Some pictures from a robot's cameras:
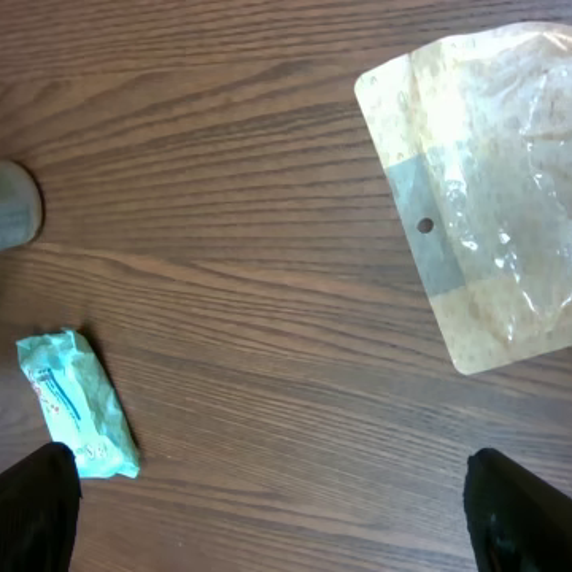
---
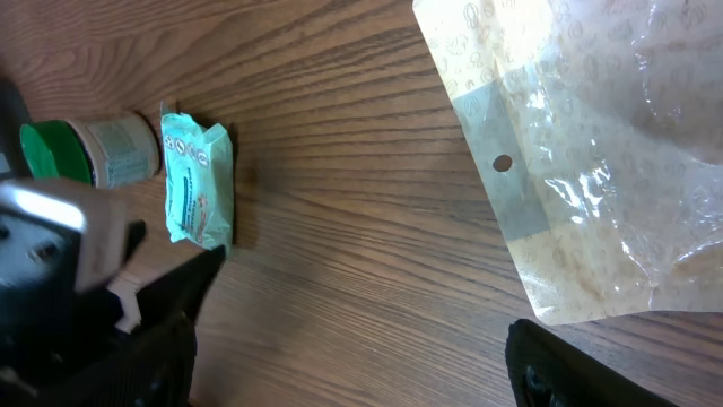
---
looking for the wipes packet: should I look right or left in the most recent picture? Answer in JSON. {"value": "left"}
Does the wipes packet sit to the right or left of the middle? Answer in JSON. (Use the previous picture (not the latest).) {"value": "left"}
